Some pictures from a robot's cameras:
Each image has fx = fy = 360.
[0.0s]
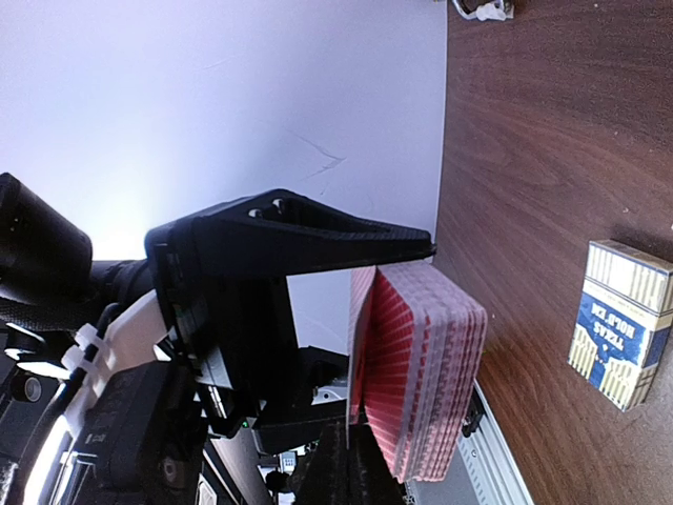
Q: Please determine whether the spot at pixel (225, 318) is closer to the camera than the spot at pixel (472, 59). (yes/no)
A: yes
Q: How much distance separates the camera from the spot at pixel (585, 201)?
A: 214 millimeters
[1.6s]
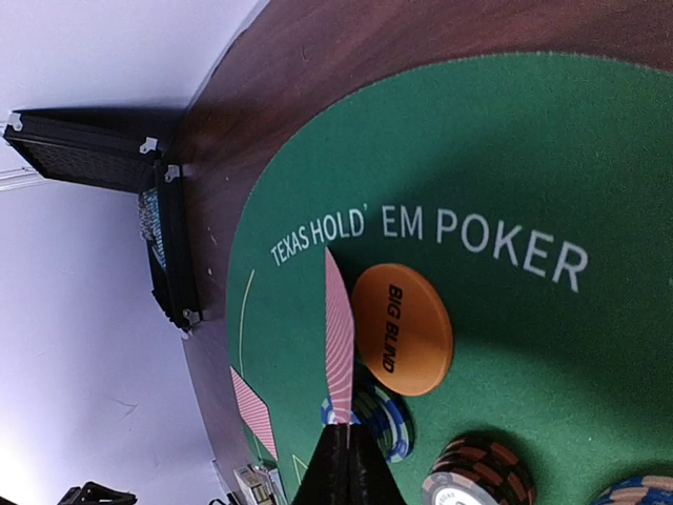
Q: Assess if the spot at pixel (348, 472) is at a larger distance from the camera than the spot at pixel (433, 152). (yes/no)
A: no
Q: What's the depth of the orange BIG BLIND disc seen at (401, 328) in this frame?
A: 120 millimeters
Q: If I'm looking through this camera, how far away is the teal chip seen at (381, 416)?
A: 132 millimeters
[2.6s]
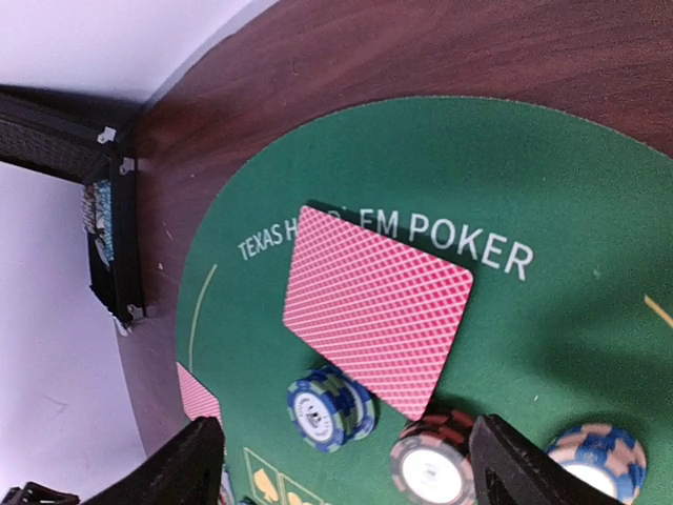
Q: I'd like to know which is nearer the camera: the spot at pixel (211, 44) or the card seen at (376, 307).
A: the card seen at (376, 307)
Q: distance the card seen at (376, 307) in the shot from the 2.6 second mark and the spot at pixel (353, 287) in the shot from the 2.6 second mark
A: 14 millimeters
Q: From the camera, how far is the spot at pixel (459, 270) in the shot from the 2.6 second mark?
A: 115 millimeters
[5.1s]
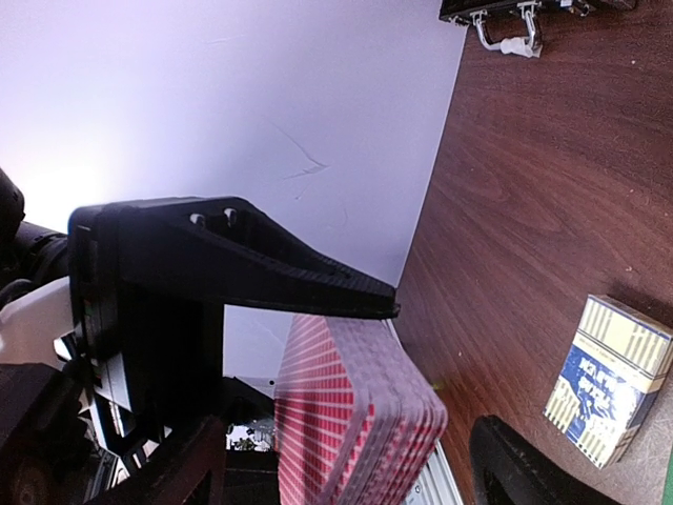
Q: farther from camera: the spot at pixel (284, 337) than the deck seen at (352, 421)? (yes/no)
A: yes
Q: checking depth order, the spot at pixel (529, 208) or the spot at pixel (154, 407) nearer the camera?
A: the spot at pixel (154, 407)
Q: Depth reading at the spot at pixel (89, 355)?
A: 97 millimeters
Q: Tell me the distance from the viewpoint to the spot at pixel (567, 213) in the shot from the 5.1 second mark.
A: 232 millimeters
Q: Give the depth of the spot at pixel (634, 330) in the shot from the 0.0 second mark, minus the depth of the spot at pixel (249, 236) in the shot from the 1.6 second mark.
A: -79 millimeters
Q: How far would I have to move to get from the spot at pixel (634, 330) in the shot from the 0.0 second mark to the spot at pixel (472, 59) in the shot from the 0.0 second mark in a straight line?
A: 331 millimeters
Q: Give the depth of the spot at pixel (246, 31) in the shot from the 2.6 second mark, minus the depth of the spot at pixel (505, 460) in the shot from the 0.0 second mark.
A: -123 millimeters
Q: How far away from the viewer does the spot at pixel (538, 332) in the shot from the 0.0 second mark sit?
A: 281 millimeters
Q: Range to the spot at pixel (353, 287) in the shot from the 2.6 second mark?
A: 147 millimeters
